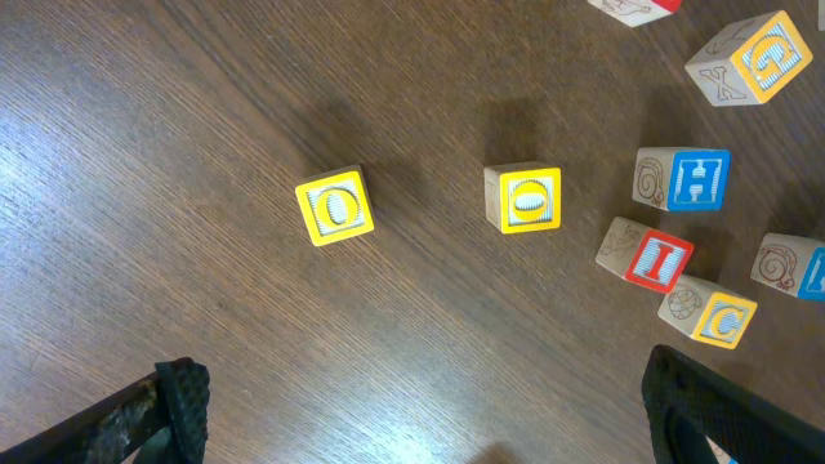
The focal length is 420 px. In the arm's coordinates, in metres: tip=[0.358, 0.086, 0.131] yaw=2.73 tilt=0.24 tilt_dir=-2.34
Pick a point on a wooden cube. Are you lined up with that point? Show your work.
Wooden cube: at (754, 57)
Where the gripper would land: (389, 234)
Offset right in the picture ≈ 0.170 m
Offset up in the picture ≈ 0.092 m
Picture right, in the arm's axes = (cos(yaw), sin(yaw)) = (cos(2.73), sin(2.73)) = (-0.916, 0.400)
Picture up, in the arm's axes = (-sin(yaw), cos(yaw)) = (-0.400, -0.916)
Move = offset right · picture right + offset up · picture up = 0.170 · (-0.916, 0.400) + 0.092 · (-0.400, -0.916) = (-0.193, -0.016) m
Target = tip + move = (0.358, 0.086) + (-0.193, -0.016) = (0.165, 0.070) m
Distance to move = √((-0.193)² + (-0.016)²) = 0.194 m
Lined up (within 0.02 m)? 0.194 ≥ 0.02, so no
